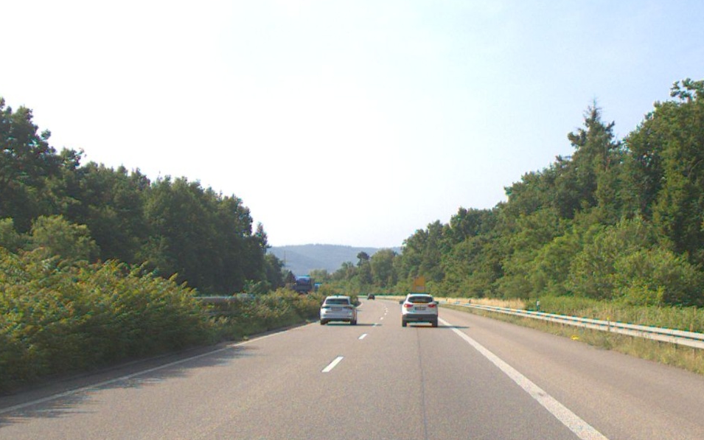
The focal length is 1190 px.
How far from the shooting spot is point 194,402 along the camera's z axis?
678 inches

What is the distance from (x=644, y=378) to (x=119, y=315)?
436 inches

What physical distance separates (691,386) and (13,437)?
38.8ft

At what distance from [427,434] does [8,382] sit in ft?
26.9

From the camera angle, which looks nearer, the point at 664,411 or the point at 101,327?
the point at 664,411

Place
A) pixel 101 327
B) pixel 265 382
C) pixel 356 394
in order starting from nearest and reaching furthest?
pixel 356 394, pixel 265 382, pixel 101 327

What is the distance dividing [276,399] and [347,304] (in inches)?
1655

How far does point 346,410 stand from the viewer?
51.9ft

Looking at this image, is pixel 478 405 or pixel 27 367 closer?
pixel 478 405

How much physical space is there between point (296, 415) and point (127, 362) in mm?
11799

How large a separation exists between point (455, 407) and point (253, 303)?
36828 millimetres

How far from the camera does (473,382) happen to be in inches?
824

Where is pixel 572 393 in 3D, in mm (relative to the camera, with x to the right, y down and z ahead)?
(3553, 2653, 18892)

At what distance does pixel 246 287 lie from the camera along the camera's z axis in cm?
5327

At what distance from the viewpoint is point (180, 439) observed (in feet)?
42.0

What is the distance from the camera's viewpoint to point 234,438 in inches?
505

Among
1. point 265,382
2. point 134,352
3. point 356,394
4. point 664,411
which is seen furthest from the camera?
point 134,352

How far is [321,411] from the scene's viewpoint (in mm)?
15793

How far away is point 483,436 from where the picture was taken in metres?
13.0

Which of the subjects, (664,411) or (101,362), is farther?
(101,362)

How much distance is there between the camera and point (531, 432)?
13374mm

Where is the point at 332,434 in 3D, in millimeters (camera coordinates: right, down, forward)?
(-222, 2288, 13297)

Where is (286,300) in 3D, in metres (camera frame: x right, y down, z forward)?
(-3.48, 4.10, 63.75)
